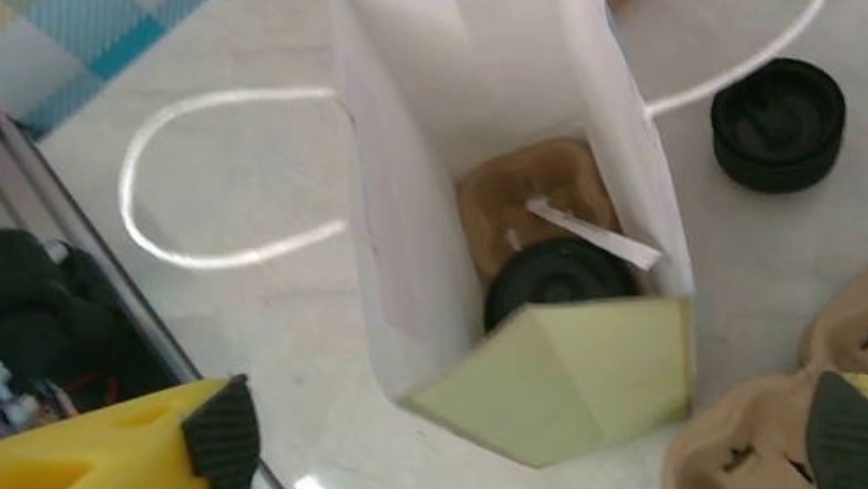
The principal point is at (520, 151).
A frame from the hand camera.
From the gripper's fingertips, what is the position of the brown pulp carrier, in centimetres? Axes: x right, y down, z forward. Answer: (1.2, 0.2, 44.8)
